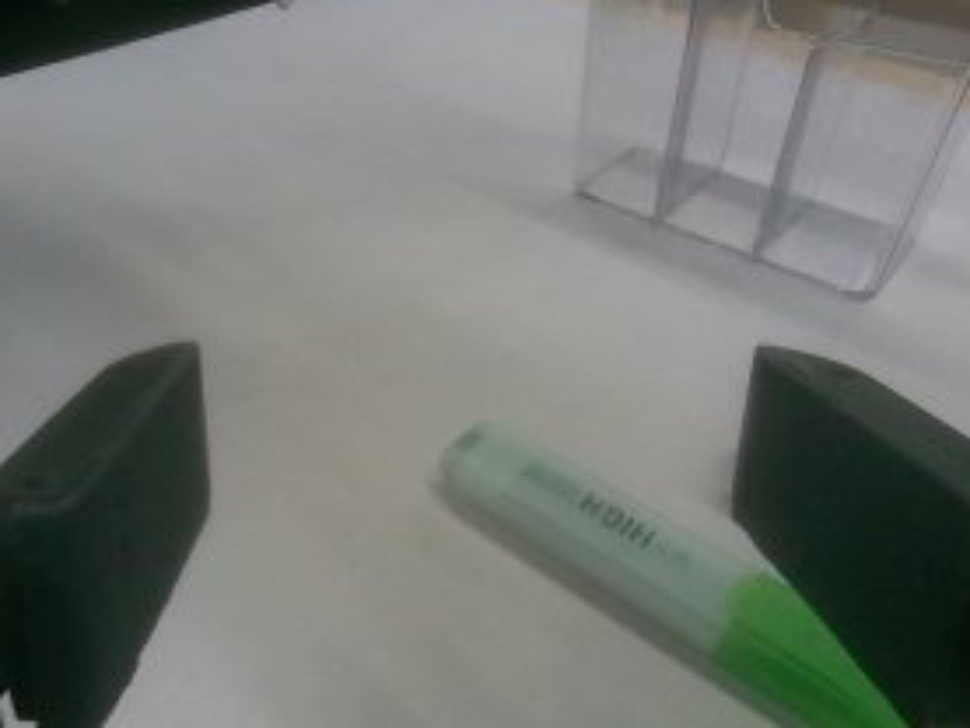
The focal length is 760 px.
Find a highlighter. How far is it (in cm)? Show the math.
Position in the image: (639, 554)
Endpoints: (663, 630), (720, 546)
Apparent size = sqrt((720 - 663)^2 + (630 - 546)^2) = 102 px
Physical size ≈ 2.5 cm
Depth = focal length * physical size / apparent size = 760 * 2.5 / 102 = 18.6 cm
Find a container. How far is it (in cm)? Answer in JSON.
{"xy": [796, 110], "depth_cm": 25.1}
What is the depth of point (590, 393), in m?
0.243
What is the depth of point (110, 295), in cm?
29.4
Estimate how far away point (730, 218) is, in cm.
29.0
